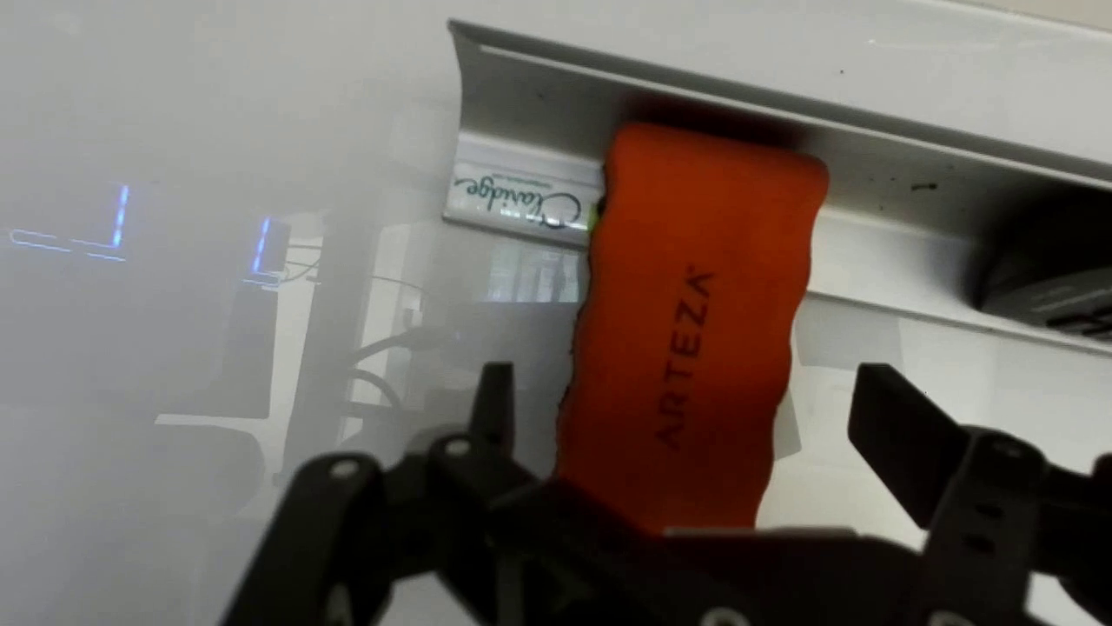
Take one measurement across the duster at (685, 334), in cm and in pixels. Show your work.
Physical size ≈ 5.1 cm
Edge pixels: (579, 313), (791, 355)
Size in the image = sqrt((791 - 579)^2 + (355 - 313)^2) = 216 px
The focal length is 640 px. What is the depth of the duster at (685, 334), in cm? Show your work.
Distance = focal length * physical size / size in the image = 640 * 5.1 / 216 = 15.1 cm
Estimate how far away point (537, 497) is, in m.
0.09
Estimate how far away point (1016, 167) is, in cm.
13.9
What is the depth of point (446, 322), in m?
0.20
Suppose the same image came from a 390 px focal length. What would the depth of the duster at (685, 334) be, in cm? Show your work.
Distance = focal length * physical size / size in the image = 390 * 5.1 / 216 = 9.2 cm
